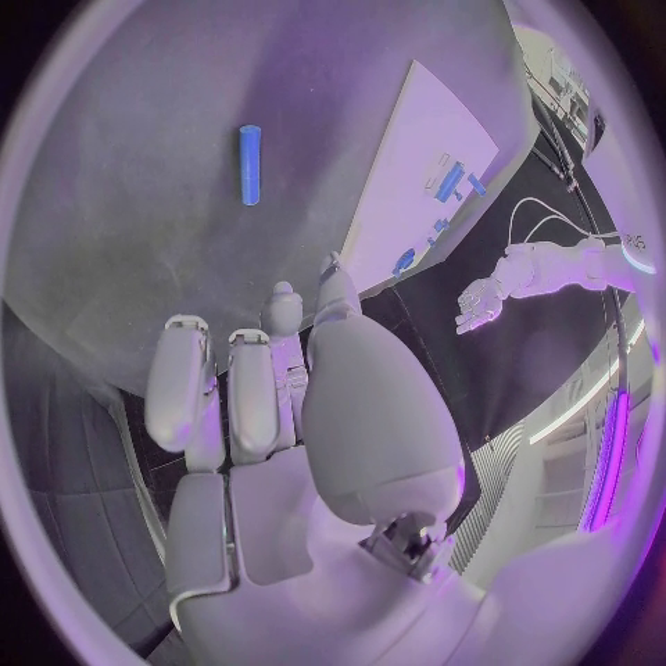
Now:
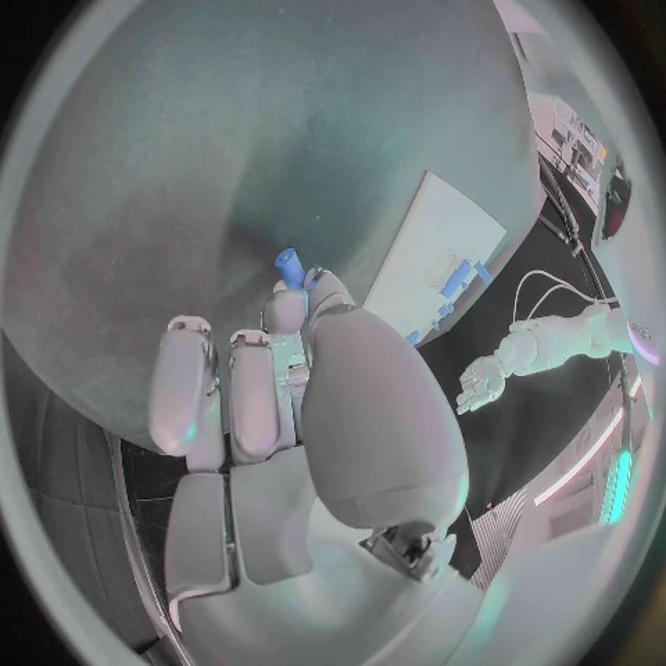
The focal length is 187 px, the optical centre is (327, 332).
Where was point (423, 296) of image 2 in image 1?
[419, 200]
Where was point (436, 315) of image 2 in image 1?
[432, 231]
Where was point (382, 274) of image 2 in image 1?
[376, 162]
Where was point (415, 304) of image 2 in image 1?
[411, 209]
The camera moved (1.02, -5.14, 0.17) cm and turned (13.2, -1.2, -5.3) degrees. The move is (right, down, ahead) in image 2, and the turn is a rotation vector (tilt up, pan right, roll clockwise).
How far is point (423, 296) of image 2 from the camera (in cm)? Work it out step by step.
In image 1: (419, 200)
Lens distortion: too large to triangulate
Estimated depth ≈ 29.7 cm
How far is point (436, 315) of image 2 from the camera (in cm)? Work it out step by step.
In image 1: (432, 231)
Lens distortion: too large to triangulate
Estimated depth ≈ 43.5 cm
